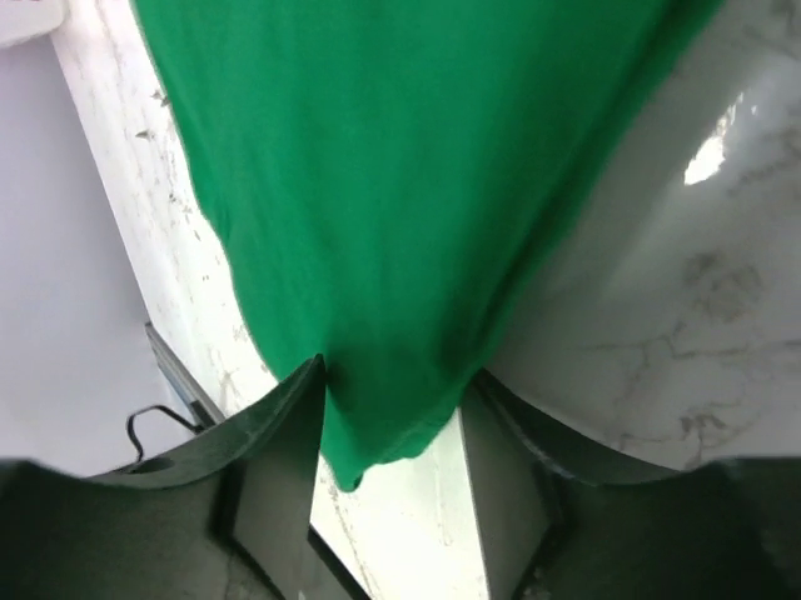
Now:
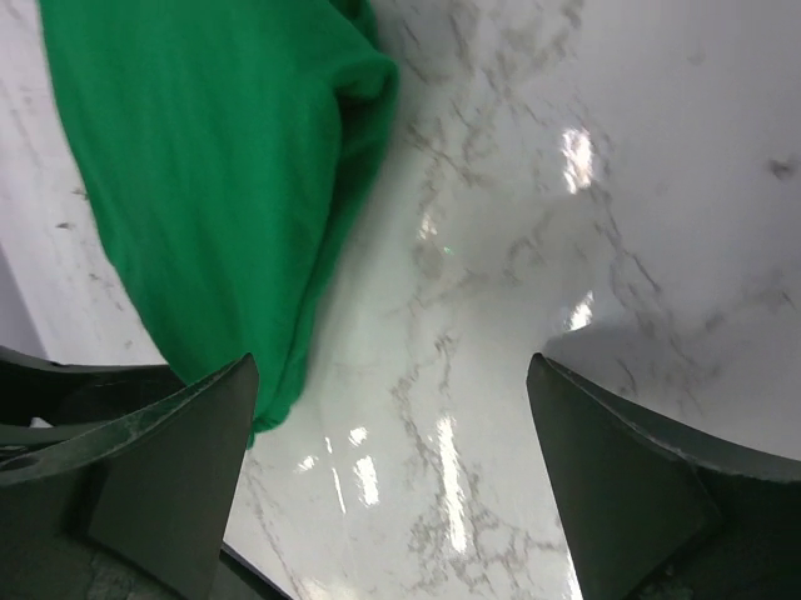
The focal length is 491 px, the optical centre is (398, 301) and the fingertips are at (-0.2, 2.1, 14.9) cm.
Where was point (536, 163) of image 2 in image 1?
out of view
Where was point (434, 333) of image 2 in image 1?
[686, 402]
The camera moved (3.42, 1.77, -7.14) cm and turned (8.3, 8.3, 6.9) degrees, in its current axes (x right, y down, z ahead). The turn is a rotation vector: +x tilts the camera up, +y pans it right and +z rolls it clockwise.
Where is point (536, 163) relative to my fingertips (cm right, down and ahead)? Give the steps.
Same point in image 1: out of view, so can't triangulate
Depth by eye ~ 12.9 cm
Right of the camera = (x - centre x) * depth / focal length = (536 - 398) * 12.9 / 491 = 3.6 cm
Down from the camera = (y - centre y) * depth / focal length = (163 - 301) * 12.9 / 491 = -3.6 cm
From the fingertips = (right, down, depth) - fingertips = (3.6, -3.6, 12.9) - (-0.2, 2.1, 14.9) = (3.8, -5.7, -2.0) cm
Between the fingers? no
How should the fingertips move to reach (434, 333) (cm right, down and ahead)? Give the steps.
Same point in image 1: (686, 402)
Lens distortion: small
Without the rotation = (686, 402) rotated by (-8.3, -8.3, -6.9) degrees = (619, 438)
Disparity in x = 619 - 434 = 185 px
Pixels from centre = 619 - 398 = 221 px
Depth = (focal length * move right - pixels from centre * move ahead) / disparity = (491 * 3.42 - 221 * (-7.14)) / 185 = (1679.22 - (-1577.94)) / 185 = 3257.16 / 185 = 17.6 cm
Right of the camera = (x - centre x) * depth / focal length = (434 - 398) * 17.6 / 491 = 1.3 cm
Down from the camera = (y - centre y) * depth / focal length = (333 - 301) * 17.6 / 491 = 1.1 cm
From the fingertips = (right, down, depth) - fingertips = (1.3, 1.1, 17.6) - (-0.2, 2.1, 14.9) = (1.5, -1.0, 2.7) cm
Between the fingers? no
